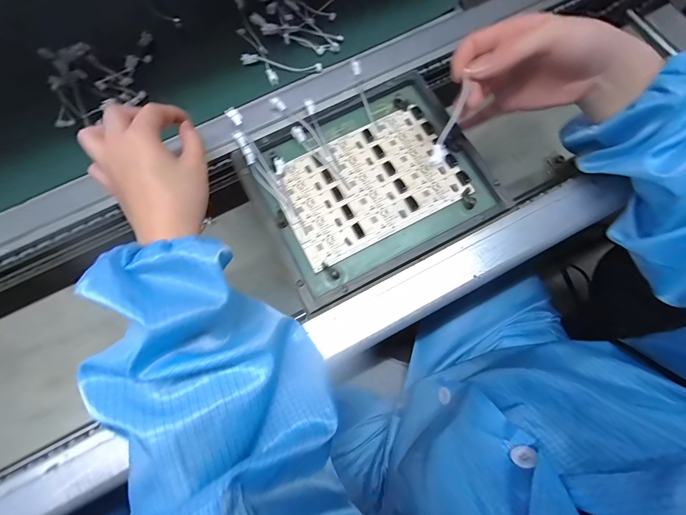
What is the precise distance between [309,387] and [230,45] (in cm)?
49.6

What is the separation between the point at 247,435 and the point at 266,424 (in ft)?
0.089

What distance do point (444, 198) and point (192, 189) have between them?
0.811ft

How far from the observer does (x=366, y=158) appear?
333mm

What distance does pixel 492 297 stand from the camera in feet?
1.733

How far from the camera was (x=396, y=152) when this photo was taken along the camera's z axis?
33.3 centimetres

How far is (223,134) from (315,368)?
0.907ft

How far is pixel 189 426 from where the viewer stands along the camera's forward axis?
0.200 meters

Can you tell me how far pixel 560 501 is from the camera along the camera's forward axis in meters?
0.190

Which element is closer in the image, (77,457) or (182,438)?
(182,438)

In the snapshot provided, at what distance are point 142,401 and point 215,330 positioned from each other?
65 mm

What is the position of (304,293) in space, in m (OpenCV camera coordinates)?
(-0.038, 0.036, 0.289)

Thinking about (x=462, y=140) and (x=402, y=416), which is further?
(x=402, y=416)

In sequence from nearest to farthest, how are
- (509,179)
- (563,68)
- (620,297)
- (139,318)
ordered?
1. (139,318)
2. (563,68)
3. (509,179)
4. (620,297)

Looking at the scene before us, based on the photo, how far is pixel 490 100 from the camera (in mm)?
302

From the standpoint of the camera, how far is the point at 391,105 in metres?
0.348

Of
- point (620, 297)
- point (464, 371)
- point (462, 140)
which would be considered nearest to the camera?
point (462, 140)

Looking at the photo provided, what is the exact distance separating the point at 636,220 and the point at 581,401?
185 millimetres

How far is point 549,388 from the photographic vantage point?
27.1 centimetres

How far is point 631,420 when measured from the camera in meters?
0.206

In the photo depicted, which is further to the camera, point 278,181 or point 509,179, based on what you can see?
point 509,179

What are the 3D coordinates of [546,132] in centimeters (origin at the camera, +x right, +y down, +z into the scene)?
(29.5, -18.1, 42.7)

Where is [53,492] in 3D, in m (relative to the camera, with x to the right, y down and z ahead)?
(-0.243, 0.196, 0.246)
